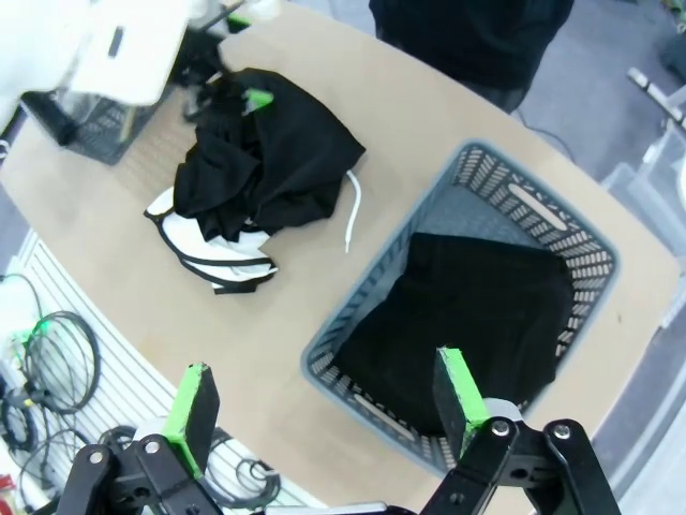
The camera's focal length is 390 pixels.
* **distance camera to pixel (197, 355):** 51.6 centimetres
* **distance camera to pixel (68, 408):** 68.7 centimetres
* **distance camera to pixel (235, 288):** 47.8 centimetres
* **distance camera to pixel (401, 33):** 59.1 centimetres
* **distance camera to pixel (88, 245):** 55.3 centimetres
